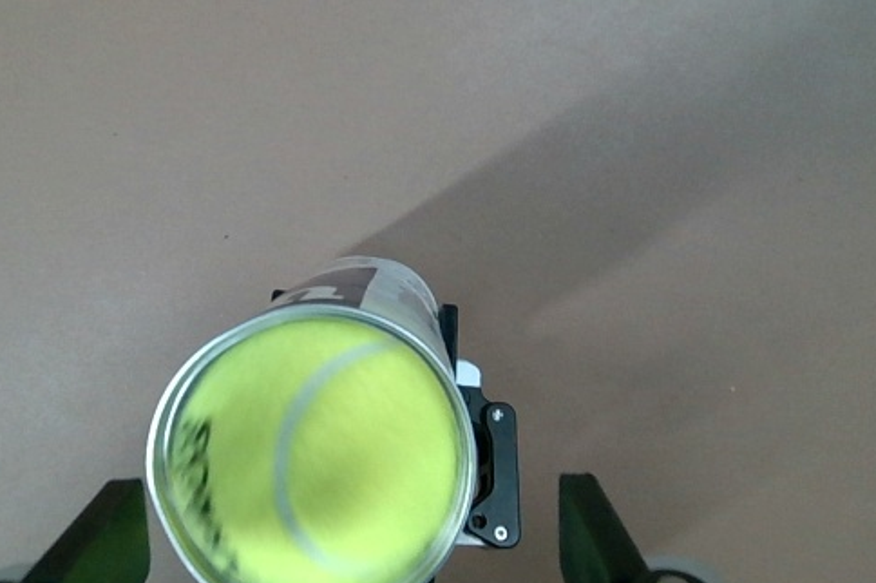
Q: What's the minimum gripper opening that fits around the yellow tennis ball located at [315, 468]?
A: ~6.6 cm
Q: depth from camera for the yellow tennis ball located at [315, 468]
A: ~16.5 cm
